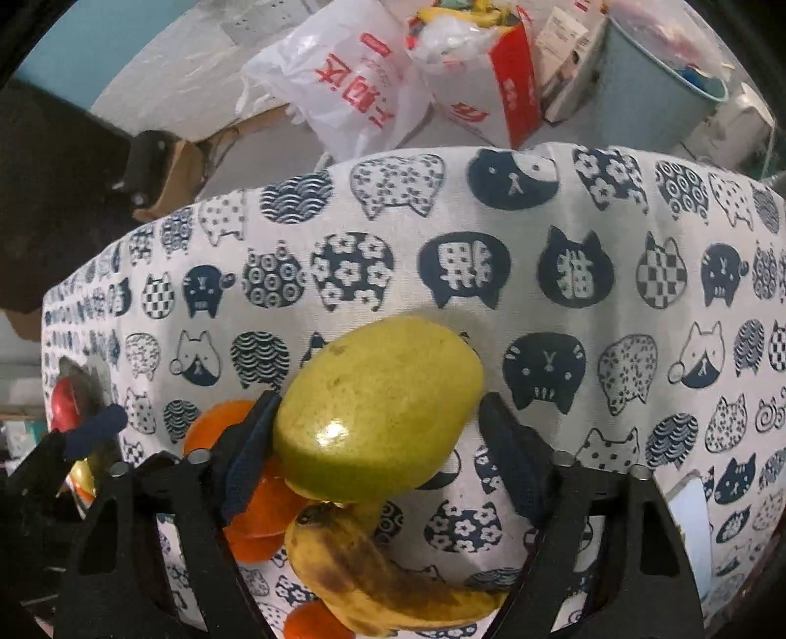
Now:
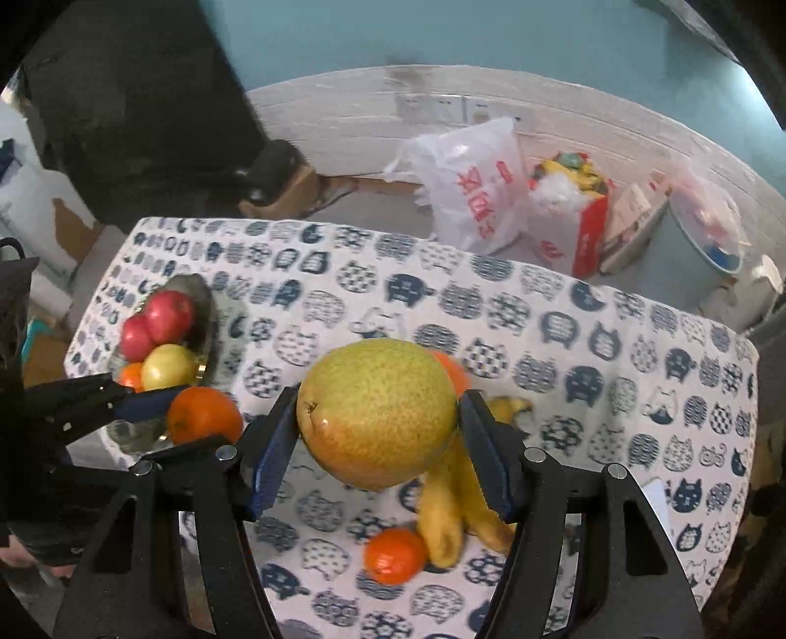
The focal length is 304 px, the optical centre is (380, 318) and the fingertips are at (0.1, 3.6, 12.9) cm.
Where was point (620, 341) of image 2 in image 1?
[609, 258]
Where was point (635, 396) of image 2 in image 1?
[653, 358]
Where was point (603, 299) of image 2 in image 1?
[552, 173]
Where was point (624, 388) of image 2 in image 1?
[631, 354]
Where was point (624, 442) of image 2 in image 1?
[643, 440]
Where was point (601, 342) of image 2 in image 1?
[567, 272]
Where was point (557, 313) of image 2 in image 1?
[451, 235]
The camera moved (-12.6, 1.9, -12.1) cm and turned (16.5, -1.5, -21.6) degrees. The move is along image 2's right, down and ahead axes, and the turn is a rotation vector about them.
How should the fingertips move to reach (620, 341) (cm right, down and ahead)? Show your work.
In image 1: (609, 258)
Lens distortion: large, but it mostly cancels out here
With the camera's turn undone = (609, 258) rotated by (-16.5, 1.5, 21.6) degrees = (617, 438)
Disparity in y = 438 − 341 = 97 px
Pixels from centre = 438 − 318 = 120 px
Depth = (focal length × move down − pixels from centre × move ahead) / disparity = (304 × 1.9 − 120 × (-12.1)) / 97 = (577.6 − (-1452)) / 97 = 2029.6 / 97 = 20.9 cm
Right of the camera ≈ 21.7 cm
Down from the camera ≈ 2.1 cm
Offset = (right, down, depth) − fingertips = (21.7, 2.1, 20.9) − (0.1, 3.6, 12.9) = (21.6, -1.5, 8.0) cm
Would closing now pinch that exact spot? no
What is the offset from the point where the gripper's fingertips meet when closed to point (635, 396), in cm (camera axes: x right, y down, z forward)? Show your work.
In image 1: (653, 358)
Lens distortion: large, but it mostly cancels out here
With the camera's turn undone = (653, 358) rotated by (-16.5, 1.5, 21.6) degrees = (651, 575)
Disparity in y = 575 − 396 = 179 px
Pixels from centre = 575 − 318 = 257 px
Depth = (focal length × move down − pixels from centre × move ahead) / disparity = (304 × 1.9 − 257 × (-12.1)) / 179 = (577.6 − (-3109.7)) / 179 = 3687.3 / 179 = 20.6 cm
Right of the camera ≈ 24.5 cm
Down from the camera ≈ 7.5 cm
Offset = (right, down, depth) − fingertips = (24.5, 7.5, 20.6) − (0.1, 3.6, 12.9) = (24.4, 3.9, 7.7) cm
Would closing now pinch that exact spot? no
